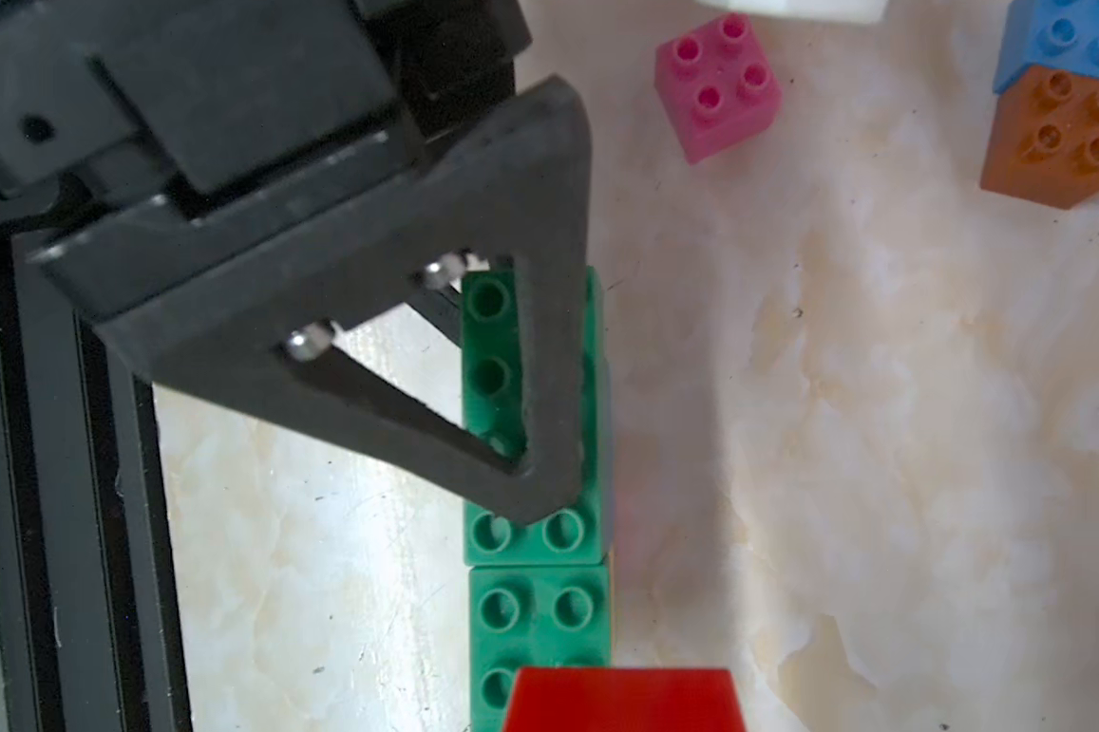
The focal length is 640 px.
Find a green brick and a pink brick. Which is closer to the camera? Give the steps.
Green brick: pixel (567, 537), depth ≈ 14.3 cm
Pink brick: pixel (713, 79), depth ≈ 20.5 cm
Depths: 14.3 < 20.5
Closer to the camera: green brick
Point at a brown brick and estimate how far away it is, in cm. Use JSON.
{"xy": [1055, 130], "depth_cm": 20.0}
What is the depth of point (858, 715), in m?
0.21
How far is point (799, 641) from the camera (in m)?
0.22
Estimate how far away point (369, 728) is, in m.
0.22
